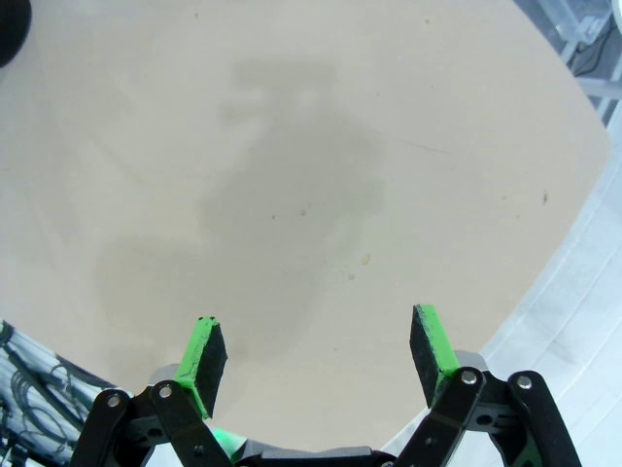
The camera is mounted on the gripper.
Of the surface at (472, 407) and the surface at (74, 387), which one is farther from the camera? The surface at (74, 387)
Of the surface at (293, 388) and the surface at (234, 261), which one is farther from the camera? The surface at (293, 388)
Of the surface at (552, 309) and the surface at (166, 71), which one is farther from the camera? The surface at (552, 309)
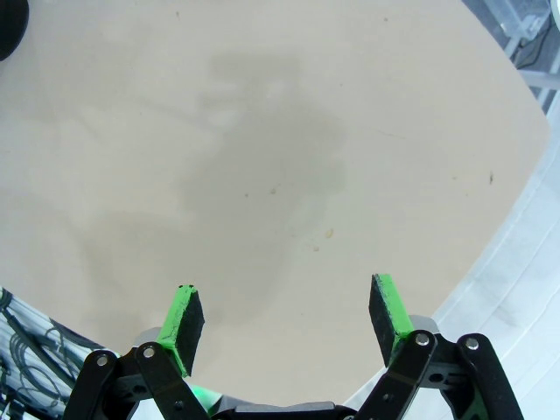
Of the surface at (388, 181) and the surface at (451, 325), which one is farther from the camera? The surface at (451, 325)
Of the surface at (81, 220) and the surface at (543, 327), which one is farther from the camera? The surface at (543, 327)
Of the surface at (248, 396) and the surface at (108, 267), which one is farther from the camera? The surface at (248, 396)
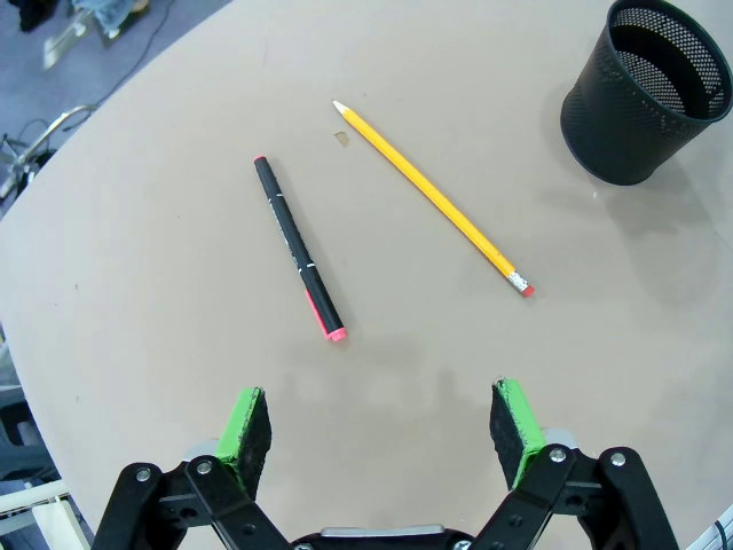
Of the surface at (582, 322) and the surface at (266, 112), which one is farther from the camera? The surface at (266, 112)
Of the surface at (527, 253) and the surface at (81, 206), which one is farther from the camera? The surface at (81, 206)
